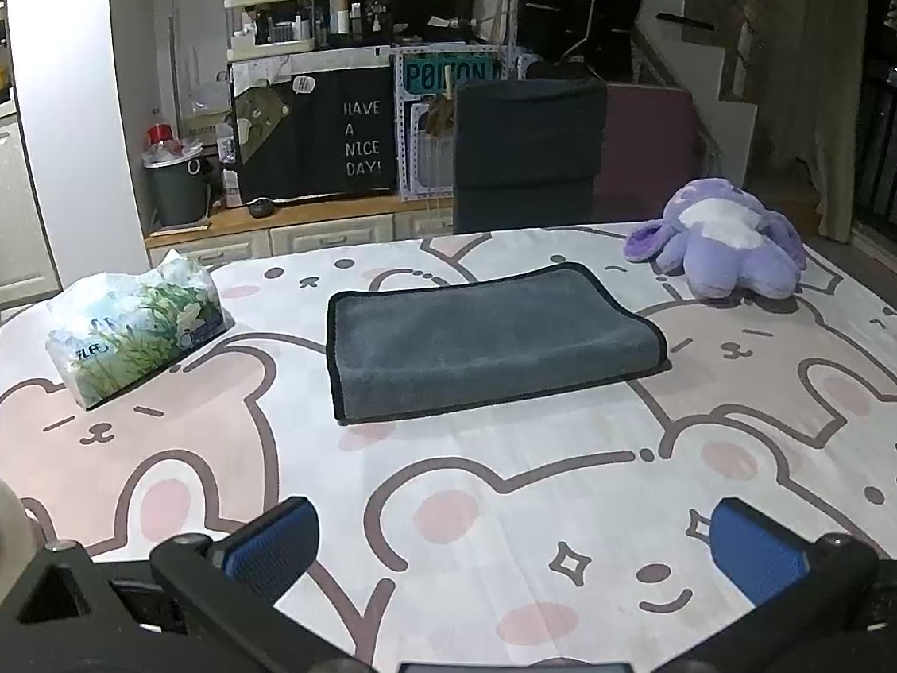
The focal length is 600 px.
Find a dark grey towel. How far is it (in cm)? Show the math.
Location: (485, 346)
Opposite edges: (326, 362), (646, 318)
Size in the image = √((646 − 326)² + (362 − 318)²) = 323 px
Real size ≈ 30.5 cm
Depth = focal length × real size / size in the image = 600 × 30.5 / 323 = 56.7 cm
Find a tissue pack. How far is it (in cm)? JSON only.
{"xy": [135, 334], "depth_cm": 47.1}
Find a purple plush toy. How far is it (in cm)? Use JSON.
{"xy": [727, 250], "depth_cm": 65.0}
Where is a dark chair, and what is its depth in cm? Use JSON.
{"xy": [528, 155], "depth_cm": 137.5}
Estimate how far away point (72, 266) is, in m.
1.886
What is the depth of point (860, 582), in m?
0.079
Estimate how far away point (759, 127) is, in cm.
289.6
